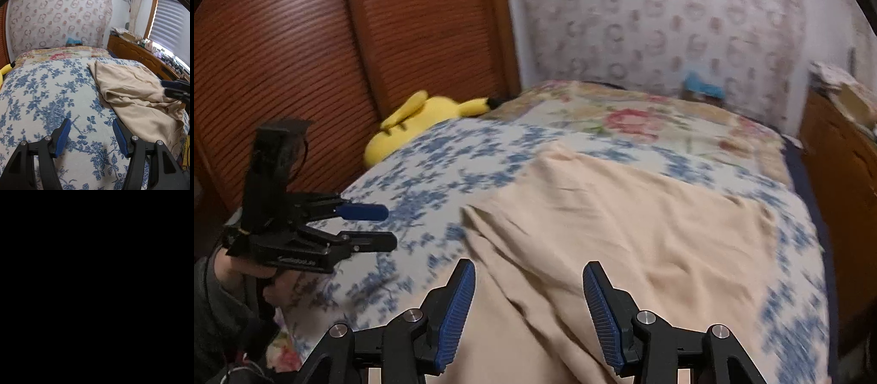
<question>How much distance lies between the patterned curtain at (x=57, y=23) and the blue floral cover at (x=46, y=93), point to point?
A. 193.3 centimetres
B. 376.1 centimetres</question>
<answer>A.</answer>
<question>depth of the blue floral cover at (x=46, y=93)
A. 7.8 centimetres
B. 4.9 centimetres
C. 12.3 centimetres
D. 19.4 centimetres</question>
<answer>D.</answer>
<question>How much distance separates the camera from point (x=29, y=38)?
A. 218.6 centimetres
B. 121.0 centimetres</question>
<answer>B.</answer>
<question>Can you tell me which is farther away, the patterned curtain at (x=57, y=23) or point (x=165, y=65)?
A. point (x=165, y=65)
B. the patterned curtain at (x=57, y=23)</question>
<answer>B.</answer>
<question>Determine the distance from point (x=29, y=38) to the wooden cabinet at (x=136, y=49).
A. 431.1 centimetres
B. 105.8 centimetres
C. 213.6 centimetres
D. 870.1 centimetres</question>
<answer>C.</answer>
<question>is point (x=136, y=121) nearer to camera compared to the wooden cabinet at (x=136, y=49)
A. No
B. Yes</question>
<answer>B.</answer>
